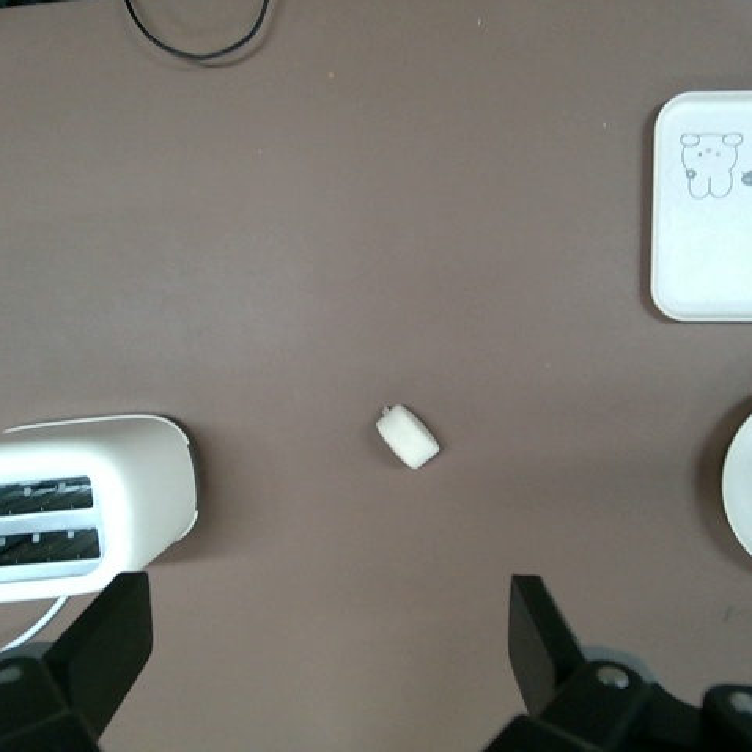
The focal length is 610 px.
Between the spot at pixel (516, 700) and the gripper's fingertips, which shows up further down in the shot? the spot at pixel (516, 700)
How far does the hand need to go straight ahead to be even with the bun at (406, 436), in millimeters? 427 mm
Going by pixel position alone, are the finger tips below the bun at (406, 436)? yes
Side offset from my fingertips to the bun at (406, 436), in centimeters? 4.7 cm to the right
